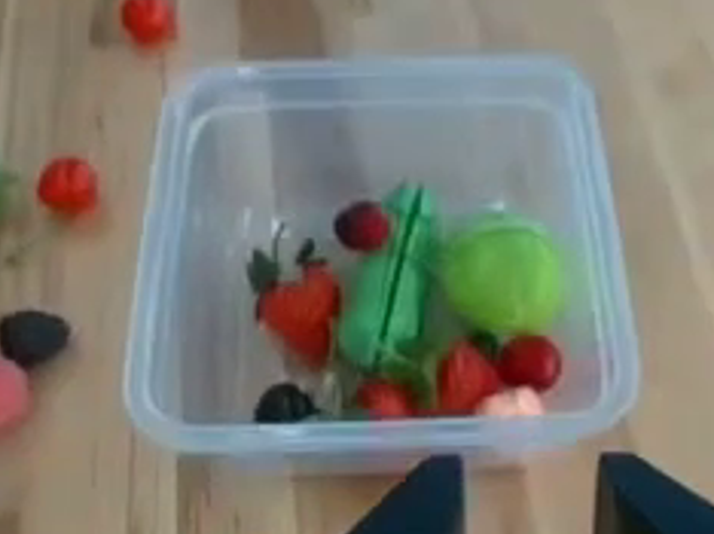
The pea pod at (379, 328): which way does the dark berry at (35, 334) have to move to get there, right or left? Right.
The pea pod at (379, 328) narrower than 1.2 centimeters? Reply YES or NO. NO.
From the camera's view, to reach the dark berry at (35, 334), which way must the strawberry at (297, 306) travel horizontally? Left.
